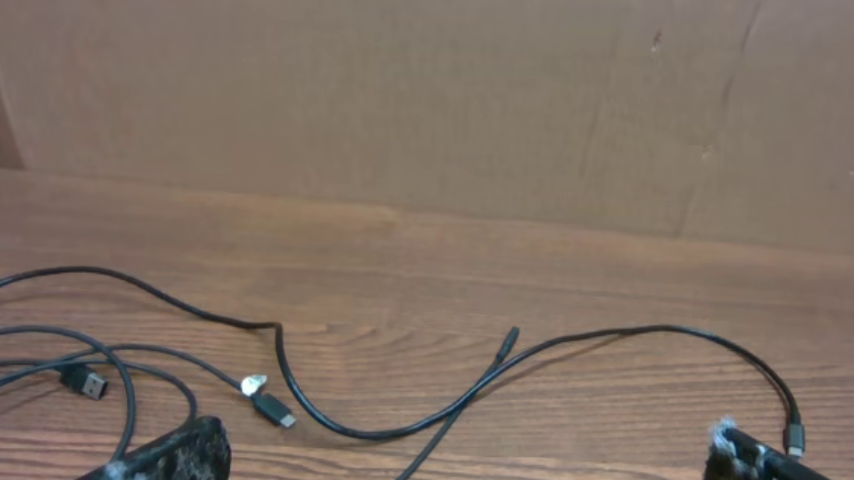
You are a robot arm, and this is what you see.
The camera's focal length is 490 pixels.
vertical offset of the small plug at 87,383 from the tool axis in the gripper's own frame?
122 mm down.
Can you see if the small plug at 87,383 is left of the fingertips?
Yes.
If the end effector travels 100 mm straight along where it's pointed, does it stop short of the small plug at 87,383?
Yes.
